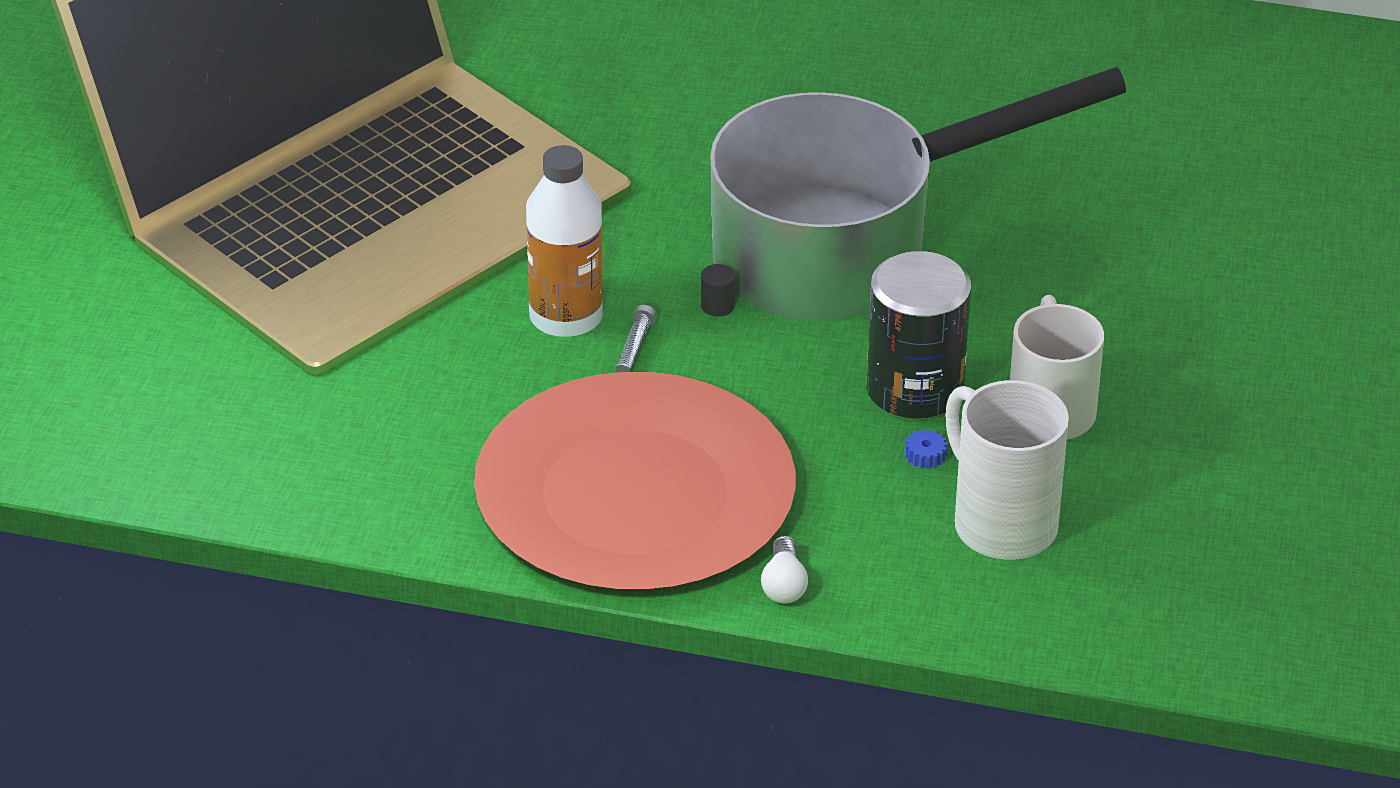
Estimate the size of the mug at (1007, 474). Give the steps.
Physical size ≈ 12.9 cm
Opposite edges: (1007, 380), (1007, 558)
Size in pixels = 558 − 380 = 178 px
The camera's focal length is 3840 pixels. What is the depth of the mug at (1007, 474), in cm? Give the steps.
Depth = focal length × physical size / size in pixels = 3840 × 12.9 / 178 = 278.3 cm
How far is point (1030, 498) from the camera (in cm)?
274.4
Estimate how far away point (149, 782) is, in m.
3.78
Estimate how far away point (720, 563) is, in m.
2.75
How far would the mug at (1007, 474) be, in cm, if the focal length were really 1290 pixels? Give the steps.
Depth = focal length × physical size / size in pixels = 1290 × 12.9 / 178 = 93.5 cm
